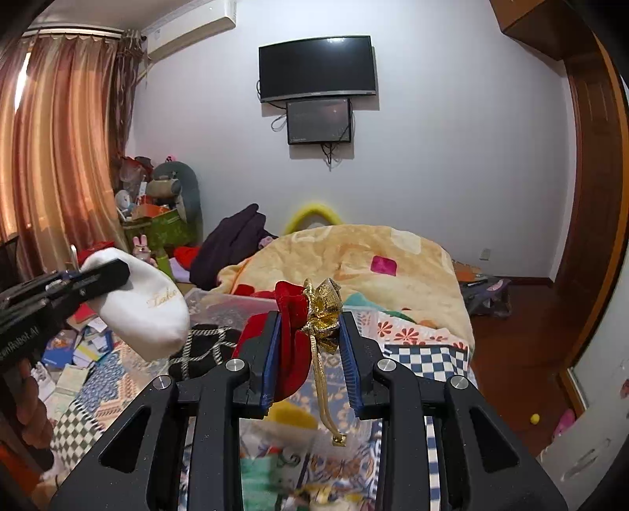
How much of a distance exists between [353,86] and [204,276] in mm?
1304

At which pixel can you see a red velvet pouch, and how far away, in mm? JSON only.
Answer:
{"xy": [290, 333], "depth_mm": 112}

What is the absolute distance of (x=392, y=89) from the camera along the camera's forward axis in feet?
3.773

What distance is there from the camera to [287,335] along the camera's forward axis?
11.0 cm

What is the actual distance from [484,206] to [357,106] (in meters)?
1.082

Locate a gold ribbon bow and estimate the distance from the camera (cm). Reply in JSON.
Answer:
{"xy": [324, 311], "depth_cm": 11.8}

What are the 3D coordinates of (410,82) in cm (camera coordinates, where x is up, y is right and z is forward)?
(110.0, 63.8, 110.2)

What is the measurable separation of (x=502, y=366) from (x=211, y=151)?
2.283 meters

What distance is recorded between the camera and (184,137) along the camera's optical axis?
1.539 metres

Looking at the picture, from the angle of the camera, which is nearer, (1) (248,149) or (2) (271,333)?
(2) (271,333)

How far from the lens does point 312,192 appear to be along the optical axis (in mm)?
1554

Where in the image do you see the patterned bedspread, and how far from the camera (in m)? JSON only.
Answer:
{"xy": [413, 353], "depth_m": 0.280}

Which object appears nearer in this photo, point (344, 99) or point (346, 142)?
point (344, 99)

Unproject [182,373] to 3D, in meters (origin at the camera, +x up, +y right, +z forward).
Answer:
(-0.130, -0.144, 0.232)

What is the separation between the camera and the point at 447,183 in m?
1.326

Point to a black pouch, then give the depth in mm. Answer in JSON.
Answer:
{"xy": [204, 350], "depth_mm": 269}

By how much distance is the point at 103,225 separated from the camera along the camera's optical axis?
130.5cm

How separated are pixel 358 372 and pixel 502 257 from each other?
200.2cm

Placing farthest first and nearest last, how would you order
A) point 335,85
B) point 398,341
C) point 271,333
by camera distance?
point 335,85
point 398,341
point 271,333

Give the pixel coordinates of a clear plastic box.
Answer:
(232, 305)

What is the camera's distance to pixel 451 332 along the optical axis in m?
0.489

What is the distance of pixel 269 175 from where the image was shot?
1.562m
